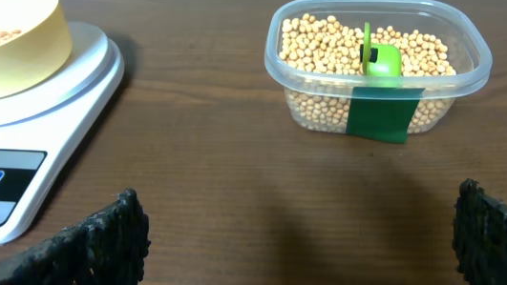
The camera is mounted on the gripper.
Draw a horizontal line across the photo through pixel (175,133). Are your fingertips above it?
no

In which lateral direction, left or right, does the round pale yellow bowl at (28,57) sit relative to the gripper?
left

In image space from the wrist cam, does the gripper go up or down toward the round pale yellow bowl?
up

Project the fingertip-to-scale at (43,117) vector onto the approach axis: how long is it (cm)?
around 15 centimeters

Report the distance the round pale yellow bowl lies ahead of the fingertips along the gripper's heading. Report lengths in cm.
around 15 centimeters

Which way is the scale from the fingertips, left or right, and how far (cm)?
20 centimeters to the left

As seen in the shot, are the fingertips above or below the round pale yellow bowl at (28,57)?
below

